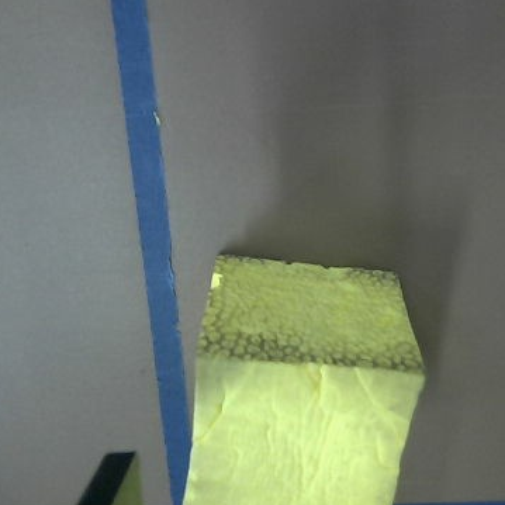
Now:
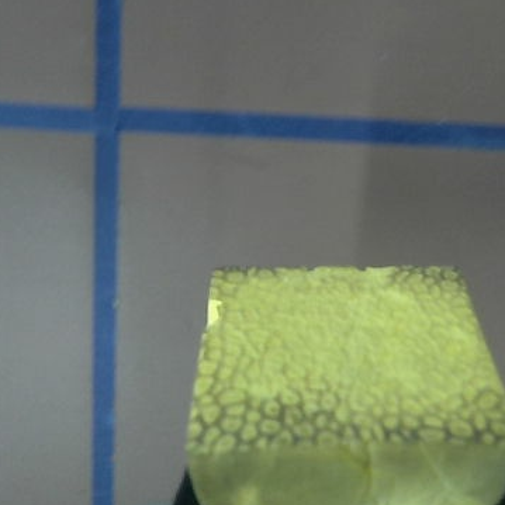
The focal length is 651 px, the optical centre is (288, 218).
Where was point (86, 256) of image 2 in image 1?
[114, 53]
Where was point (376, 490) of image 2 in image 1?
moved
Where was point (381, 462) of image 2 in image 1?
moved
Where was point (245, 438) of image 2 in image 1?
moved
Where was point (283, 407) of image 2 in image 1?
moved
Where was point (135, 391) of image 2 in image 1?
[201, 239]
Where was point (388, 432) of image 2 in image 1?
moved
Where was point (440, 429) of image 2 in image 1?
moved
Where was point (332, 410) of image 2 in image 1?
moved
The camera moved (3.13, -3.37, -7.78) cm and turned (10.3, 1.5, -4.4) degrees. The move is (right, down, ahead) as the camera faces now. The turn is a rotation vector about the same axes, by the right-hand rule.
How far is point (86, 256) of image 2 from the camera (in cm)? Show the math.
Match in image 1: (114, 53)
Lens distortion: small
Without the rotation = (114, 53) rotated by (-10.3, -1.5, 4.4) degrees = (110, 159)
Disparity in y = 159 - 256 = -97 px
Pixels from centre = 159 - 218 = -59 px
Depth = (focal length · move down - pixels from centre · move ahead) / disparity = (651 · (-3.37) - (-59) · (-7.78)) / (-97) = (-2193.87 - 459.02) / (-97) = -2652.89 / (-97) = 27.3 cm
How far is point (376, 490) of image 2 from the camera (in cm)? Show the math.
Match in image 1: it moved, so can't triangulate
Depth by eye ≈ 11.8 cm
